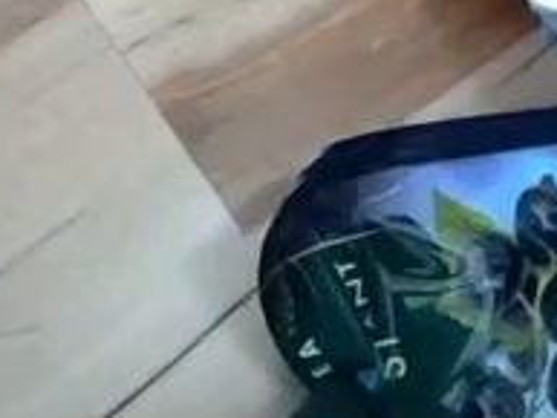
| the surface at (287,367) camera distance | 0.108 metres |
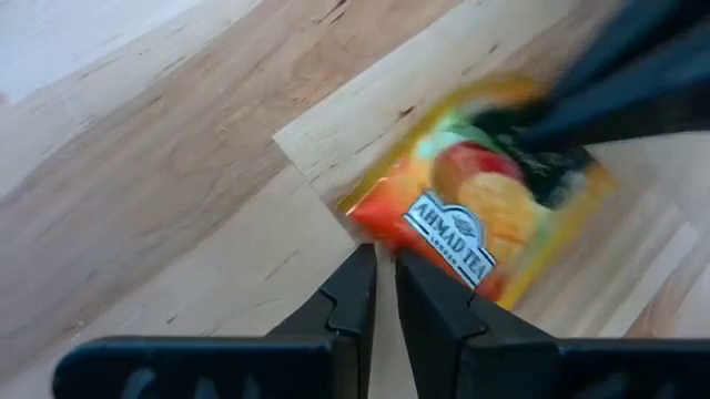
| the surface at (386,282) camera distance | 0.108 metres |
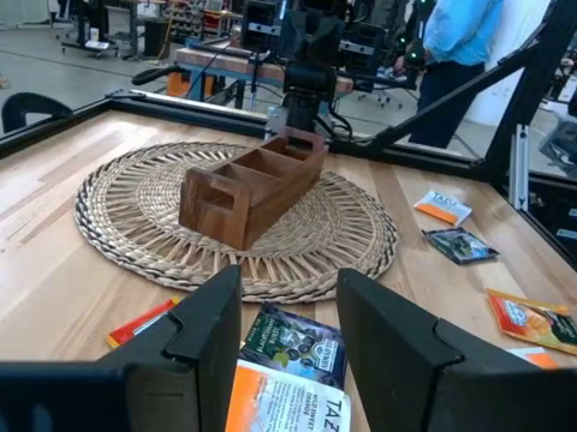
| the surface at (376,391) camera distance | 0.082 metres |
